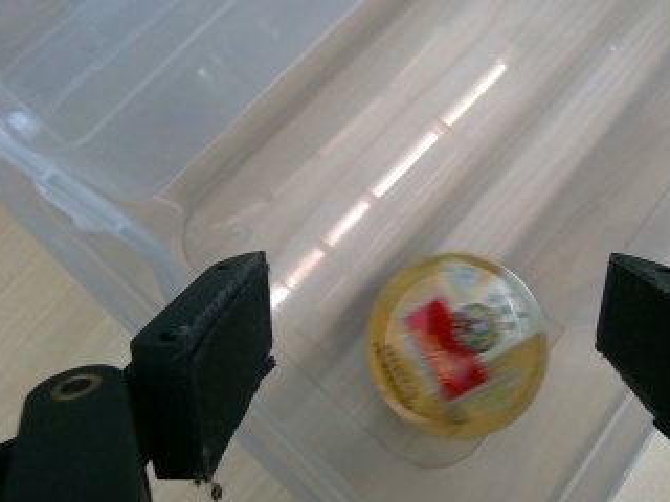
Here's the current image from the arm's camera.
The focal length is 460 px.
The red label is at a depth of 18 cm.
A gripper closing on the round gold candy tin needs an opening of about 7 cm.
